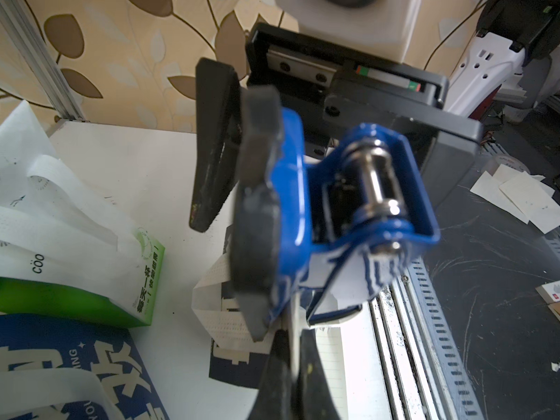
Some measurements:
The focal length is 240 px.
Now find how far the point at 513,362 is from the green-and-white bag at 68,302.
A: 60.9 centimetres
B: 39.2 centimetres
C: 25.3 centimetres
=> A
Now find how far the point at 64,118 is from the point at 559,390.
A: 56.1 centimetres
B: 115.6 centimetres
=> B
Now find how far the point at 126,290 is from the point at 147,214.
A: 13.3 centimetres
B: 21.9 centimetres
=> B
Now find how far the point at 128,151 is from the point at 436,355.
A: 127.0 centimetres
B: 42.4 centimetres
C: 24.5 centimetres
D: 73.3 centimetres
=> D
